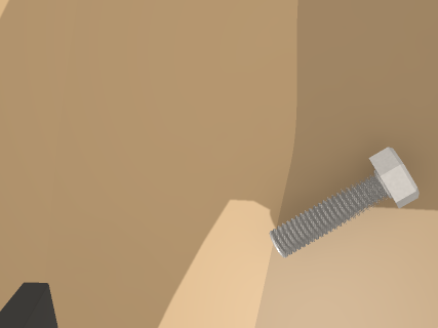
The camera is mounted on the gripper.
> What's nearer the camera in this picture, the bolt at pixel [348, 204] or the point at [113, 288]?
bolt at pixel [348, 204]
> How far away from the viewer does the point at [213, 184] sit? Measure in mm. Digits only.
143
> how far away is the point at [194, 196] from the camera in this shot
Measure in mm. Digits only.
144
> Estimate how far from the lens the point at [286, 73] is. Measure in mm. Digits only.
135
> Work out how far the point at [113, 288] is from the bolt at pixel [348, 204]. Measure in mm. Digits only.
68
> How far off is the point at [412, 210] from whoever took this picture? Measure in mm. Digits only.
136
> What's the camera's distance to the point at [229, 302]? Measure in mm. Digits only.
148
